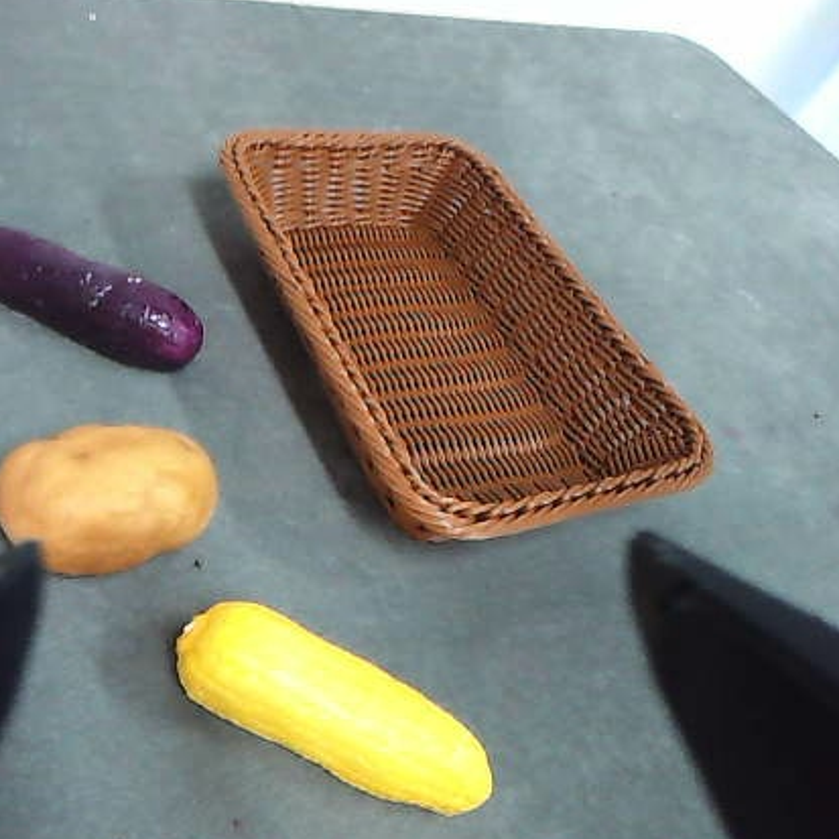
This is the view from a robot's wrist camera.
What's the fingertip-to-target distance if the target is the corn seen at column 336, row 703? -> 0.233 metres.
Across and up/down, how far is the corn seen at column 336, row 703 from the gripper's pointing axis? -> Left 0.001 metres; down 0.163 metres.
